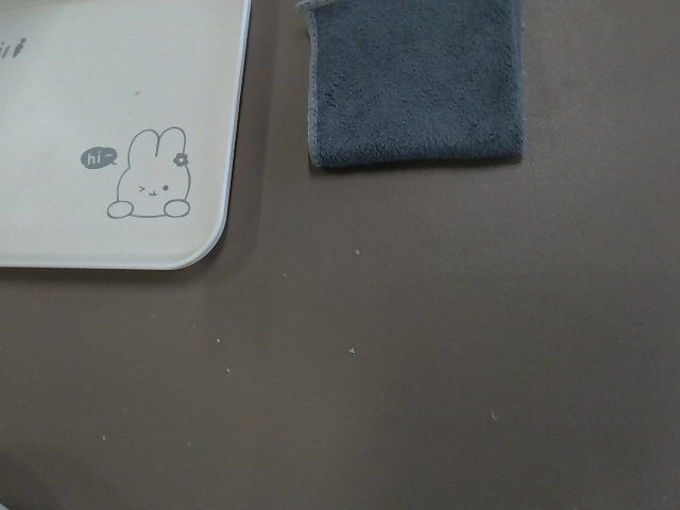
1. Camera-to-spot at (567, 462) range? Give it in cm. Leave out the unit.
23.7
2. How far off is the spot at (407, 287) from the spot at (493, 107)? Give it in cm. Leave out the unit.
11.3
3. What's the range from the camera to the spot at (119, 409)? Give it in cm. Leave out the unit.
29.4
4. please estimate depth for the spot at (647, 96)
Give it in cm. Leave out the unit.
27.0
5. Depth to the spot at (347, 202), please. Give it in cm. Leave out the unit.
29.4
